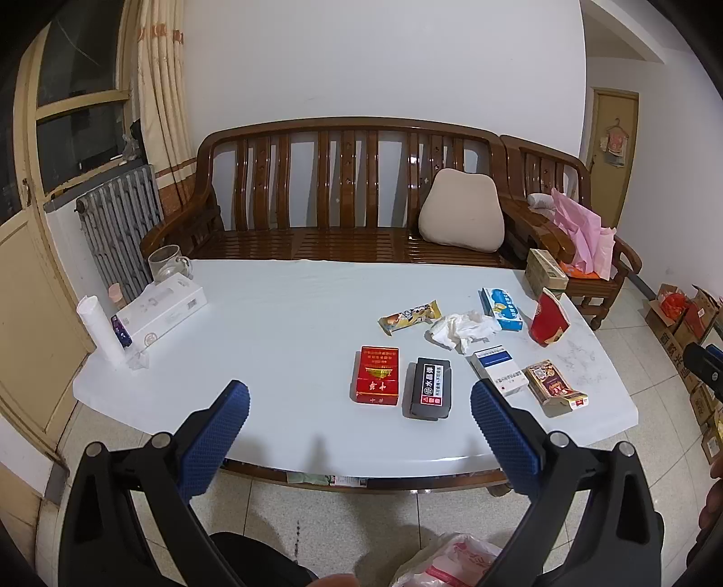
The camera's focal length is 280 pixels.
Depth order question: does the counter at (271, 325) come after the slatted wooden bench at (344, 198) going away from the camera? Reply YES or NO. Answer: NO
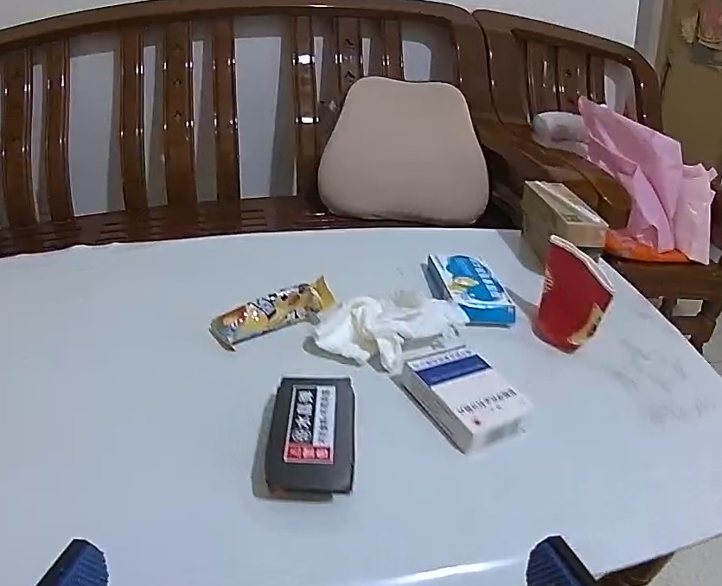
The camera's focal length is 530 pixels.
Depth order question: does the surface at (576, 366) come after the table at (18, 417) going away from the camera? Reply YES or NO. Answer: YES
